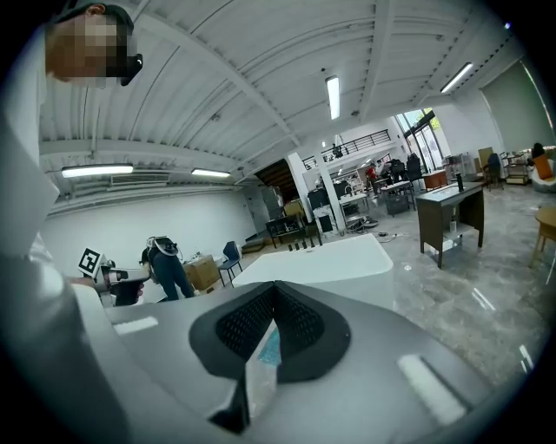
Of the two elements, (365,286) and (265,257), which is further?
(265,257)

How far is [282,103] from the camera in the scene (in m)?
2.308

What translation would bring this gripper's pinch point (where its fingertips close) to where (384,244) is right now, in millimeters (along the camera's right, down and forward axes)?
(2299, 490, 2150)

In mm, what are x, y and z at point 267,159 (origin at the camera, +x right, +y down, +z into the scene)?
(-291, -2310, 4870)

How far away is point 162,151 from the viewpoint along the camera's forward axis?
82.58 inches

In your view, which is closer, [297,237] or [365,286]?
[365,286]

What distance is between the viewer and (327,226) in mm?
3903

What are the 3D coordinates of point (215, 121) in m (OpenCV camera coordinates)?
(-1.219, -2.027, 2.236)

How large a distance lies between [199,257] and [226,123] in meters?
3.821

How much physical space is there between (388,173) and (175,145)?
7.140 m

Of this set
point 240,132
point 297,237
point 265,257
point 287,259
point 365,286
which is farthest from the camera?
point 297,237

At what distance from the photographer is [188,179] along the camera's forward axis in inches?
170.11

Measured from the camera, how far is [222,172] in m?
4.006

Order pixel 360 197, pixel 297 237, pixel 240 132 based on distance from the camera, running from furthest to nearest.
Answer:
1. pixel 297 237
2. pixel 360 197
3. pixel 240 132

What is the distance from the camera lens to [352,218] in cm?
397.9

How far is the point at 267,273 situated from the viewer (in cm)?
159.3

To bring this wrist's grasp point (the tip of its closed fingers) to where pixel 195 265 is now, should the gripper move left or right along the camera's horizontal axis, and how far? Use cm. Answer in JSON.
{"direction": "left", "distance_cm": 213.4}

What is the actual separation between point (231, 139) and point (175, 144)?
1400 millimetres

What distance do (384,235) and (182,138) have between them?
16.736ft

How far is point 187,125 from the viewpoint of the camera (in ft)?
6.457

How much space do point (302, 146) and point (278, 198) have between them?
2.268 metres

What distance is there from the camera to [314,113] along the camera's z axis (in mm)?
2889

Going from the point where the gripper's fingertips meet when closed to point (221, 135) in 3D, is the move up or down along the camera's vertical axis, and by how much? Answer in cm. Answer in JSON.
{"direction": "up", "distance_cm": 208.6}

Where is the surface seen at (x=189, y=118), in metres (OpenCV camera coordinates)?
(-1.575, -1.879, 1.835)

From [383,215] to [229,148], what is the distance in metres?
5.369

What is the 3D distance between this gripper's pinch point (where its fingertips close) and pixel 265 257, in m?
2.185
